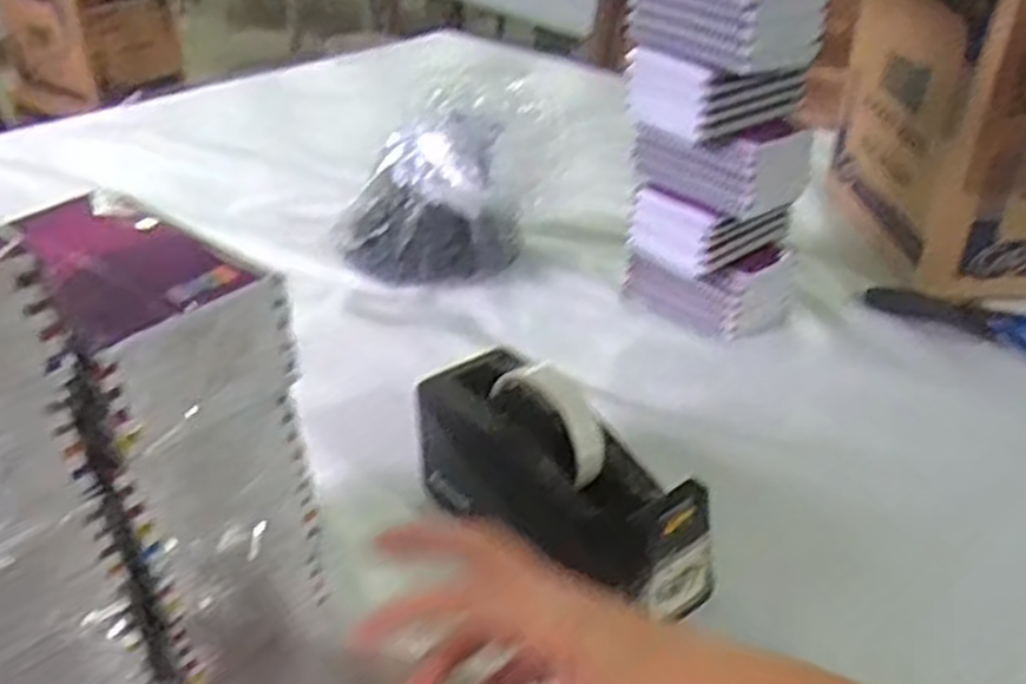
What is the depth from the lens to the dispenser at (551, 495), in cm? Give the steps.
Edge pixels: (416, 398), (711, 544)
True span parallel to the image plane ≈ 20.5 cm
Apparent span = sqrt((711 - 416)^2 + (544 - 398)^2) = 329 px
Focal length ≈ 910 px
Distance from the camera = focal length * true span / apparent span = 910 * 20.5 / 329 = 56.7 cm
